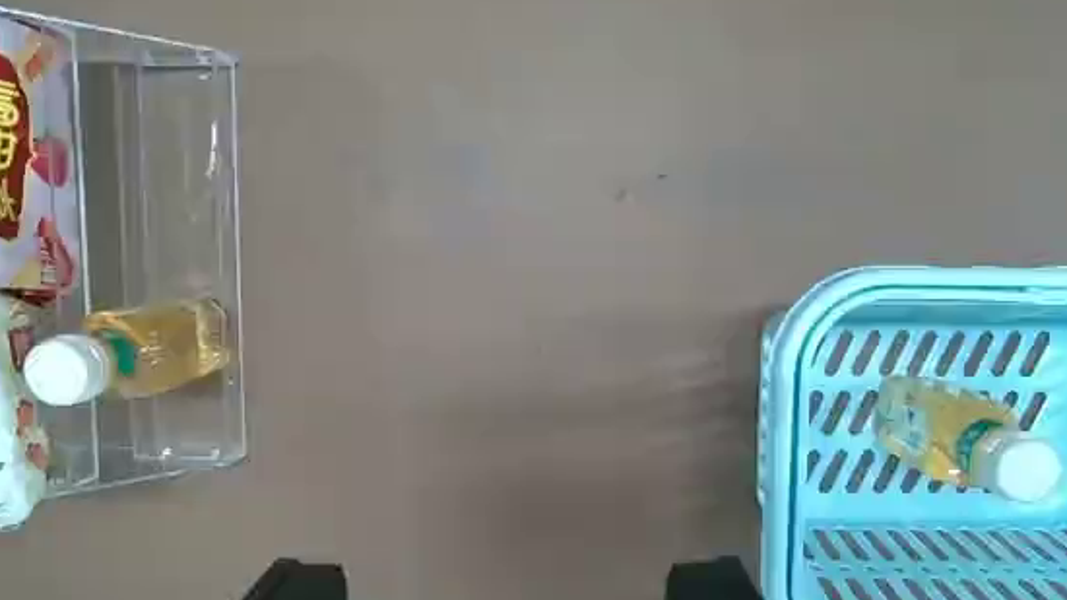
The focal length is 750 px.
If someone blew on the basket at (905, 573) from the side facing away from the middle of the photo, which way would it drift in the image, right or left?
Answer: left
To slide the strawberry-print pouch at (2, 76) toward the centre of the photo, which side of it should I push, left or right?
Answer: left
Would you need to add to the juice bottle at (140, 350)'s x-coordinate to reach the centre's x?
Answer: yes
